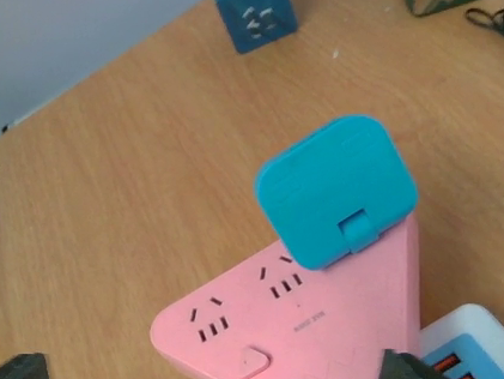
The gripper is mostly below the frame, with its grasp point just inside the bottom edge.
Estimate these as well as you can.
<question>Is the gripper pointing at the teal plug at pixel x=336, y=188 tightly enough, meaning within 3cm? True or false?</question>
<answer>False</answer>
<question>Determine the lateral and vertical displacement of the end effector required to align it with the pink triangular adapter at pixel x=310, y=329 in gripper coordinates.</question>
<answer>4.3cm right / 6.6cm down</answer>
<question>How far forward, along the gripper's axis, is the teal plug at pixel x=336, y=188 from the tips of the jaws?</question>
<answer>12.2cm</answer>
